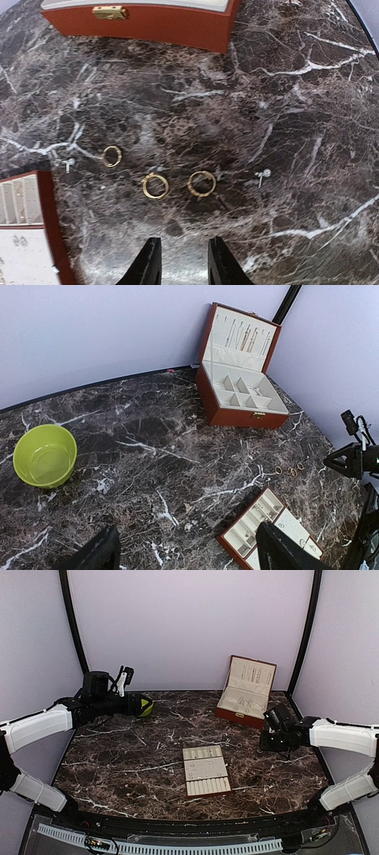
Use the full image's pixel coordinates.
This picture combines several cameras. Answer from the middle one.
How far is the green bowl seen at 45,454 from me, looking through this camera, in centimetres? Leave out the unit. 30
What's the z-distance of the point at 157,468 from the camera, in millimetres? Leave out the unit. 368
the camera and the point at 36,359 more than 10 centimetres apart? yes
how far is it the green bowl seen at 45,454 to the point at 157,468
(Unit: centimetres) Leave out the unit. 21
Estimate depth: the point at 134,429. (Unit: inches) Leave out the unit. 16
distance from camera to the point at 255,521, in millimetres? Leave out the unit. 332
